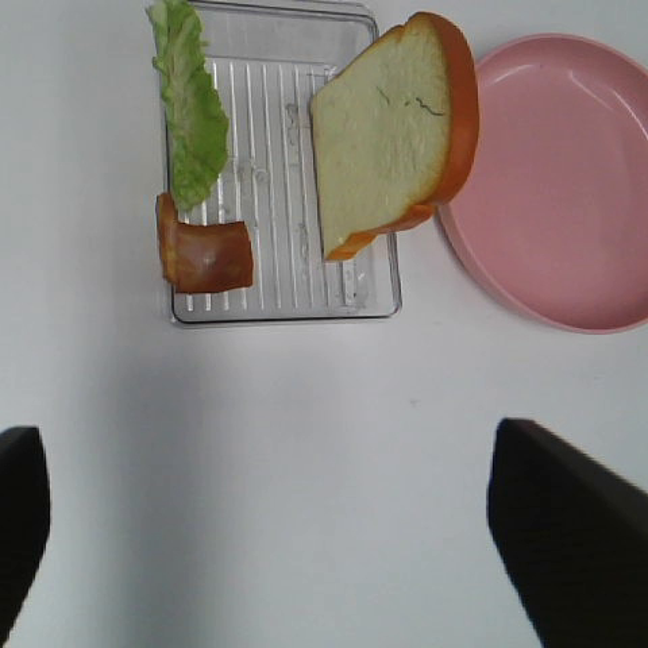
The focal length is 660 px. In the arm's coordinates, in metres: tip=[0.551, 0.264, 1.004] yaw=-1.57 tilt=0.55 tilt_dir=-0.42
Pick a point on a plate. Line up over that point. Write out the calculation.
Plate: at (574, 222)
Spot straight below the gripper: (139, 409)
Gap right in the image ≈ 0.298 m
Gap up in the image ≈ 0.133 m
Image right, in the arm's axes = (cos(yaw), sin(yaw)) = (cos(-1.57), sin(-1.57)) = (0.001, -1.000)
Image up, in the arm's axes = (-sin(yaw), cos(yaw)) = (1.000, 0.001)
Move = gap right * image right + gap up * image up = 0.298 * (0.001, -1.000) + 0.133 * (1.000, 0.001) = (0.133, -0.298) m
Goal = tip + move = (0.551, 0.264) + (0.133, -0.298) = (0.684, -0.034) m
Length of the move = sqrt(0.133^2 + (-0.298)^2) = 0.326 m
Already lined up (within 0.02 m)? 0.326 >= 0.02, so no
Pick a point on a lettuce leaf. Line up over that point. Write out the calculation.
Lettuce leaf: at (196, 118)
Spot straight below the gripper: (139, 409)
Gap right in the image ≈ 0.025 m
Gap up in the image ≈ 0.170 m
Image right, in the arm's axes = (cos(yaw), sin(yaw)) = (cos(-1.57), sin(-1.57)) = (0.001, -1.000)
Image up, in the arm's axes = (-sin(yaw), cos(yaw)) = (1.000, 0.001)
Move = gap right * image right + gap up * image up = 0.025 * (0.001, -1.000) + 0.170 * (1.000, 0.001) = (0.170, -0.025) m
Goal = tip + move = (0.551, 0.264) + (0.170, -0.025) = (0.721, 0.239) m
Length of the move = sqrt(0.170^2 + (-0.025)^2) = 0.172 m
Already lined up (within 0.02 m)? 0.172 >= 0.02, so no
